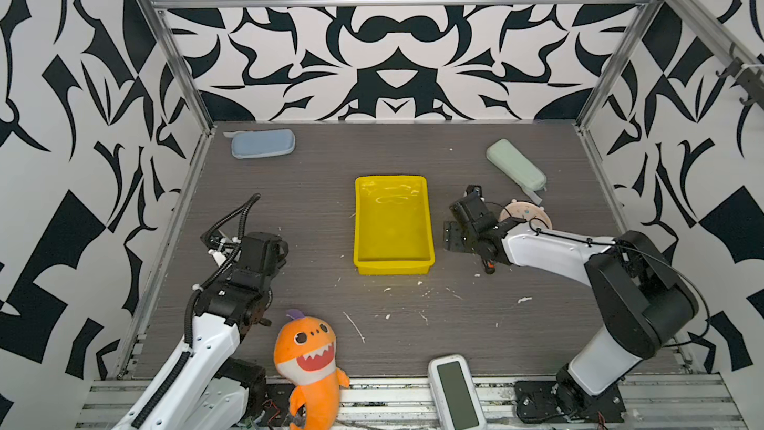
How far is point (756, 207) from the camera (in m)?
0.706
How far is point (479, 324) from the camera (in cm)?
85.1
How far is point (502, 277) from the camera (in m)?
0.911
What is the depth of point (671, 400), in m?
0.767
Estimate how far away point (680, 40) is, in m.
0.889
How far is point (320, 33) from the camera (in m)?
1.054
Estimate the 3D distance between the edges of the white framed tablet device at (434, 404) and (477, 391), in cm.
8.3
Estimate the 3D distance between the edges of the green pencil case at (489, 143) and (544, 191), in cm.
19.6
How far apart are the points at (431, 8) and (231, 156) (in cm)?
68.0
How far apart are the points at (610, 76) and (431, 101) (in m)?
0.503
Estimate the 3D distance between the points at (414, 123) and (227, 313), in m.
0.866
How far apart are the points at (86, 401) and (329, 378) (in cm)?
46.9
